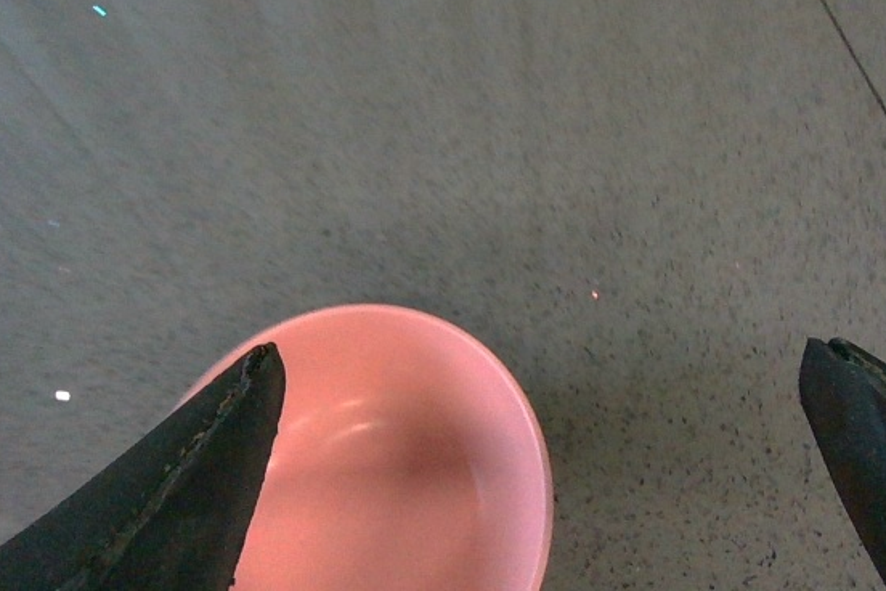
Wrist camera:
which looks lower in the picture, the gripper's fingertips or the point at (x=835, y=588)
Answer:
The point at (x=835, y=588).
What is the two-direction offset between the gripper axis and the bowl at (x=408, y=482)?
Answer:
Left: 33 mm and down: 152 mm.
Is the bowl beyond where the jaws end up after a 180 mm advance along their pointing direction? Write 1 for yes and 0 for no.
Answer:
0
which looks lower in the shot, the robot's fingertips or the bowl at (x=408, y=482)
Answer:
The bowl at (x=408, y=482).
